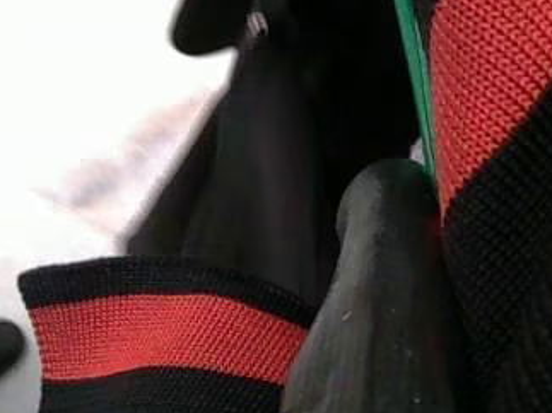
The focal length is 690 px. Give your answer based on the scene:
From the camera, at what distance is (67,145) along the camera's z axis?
2.967 feet

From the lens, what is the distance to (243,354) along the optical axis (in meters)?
0.096

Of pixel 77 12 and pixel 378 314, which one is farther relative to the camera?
pixel 77 12

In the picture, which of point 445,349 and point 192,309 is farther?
point 192,309

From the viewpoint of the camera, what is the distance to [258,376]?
0.095 m

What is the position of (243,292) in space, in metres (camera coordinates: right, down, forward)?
(-0.005, 0.012, 0.102)

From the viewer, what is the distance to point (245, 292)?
10.2cm

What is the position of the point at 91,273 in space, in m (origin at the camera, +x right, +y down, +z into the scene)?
(-0.028, 0.010, 0.111)

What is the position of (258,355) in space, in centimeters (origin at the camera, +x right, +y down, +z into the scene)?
(-0.2, 2.0, 9.6)

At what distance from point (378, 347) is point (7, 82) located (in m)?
0.946

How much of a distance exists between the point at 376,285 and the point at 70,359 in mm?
63

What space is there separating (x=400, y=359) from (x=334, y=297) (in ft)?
0.037

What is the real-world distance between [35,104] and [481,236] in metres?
0.924

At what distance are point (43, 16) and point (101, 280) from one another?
93.7 centimetres

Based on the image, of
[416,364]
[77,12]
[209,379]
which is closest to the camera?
[416,364]

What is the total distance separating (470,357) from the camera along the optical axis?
0.059 m

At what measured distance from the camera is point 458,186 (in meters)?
0.062

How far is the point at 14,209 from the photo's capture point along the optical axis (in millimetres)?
866

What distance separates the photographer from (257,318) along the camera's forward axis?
3.89 inches

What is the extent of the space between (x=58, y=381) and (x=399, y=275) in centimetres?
6.8

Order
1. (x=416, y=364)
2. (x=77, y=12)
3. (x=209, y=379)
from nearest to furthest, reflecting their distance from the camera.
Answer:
(x=416, y=364) → (x=209, y=379) → (x=77, y=12)

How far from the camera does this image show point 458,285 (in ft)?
0.204
